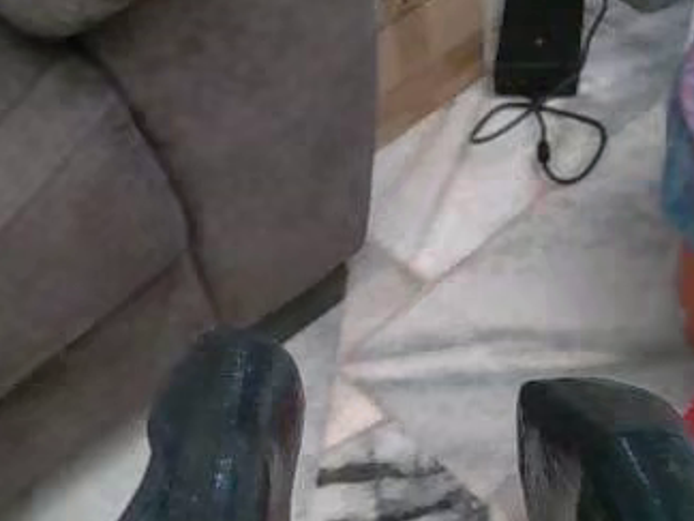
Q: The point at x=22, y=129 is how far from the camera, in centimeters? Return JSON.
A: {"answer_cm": 55.1}
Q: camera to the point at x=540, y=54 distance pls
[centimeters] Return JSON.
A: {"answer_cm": 106.3}
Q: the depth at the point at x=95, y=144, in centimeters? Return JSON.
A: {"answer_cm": 57.7}
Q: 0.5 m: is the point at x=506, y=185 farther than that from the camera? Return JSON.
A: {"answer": true}
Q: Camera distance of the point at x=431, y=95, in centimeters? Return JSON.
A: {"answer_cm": 106.5}
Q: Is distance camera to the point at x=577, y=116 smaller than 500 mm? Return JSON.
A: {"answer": false}
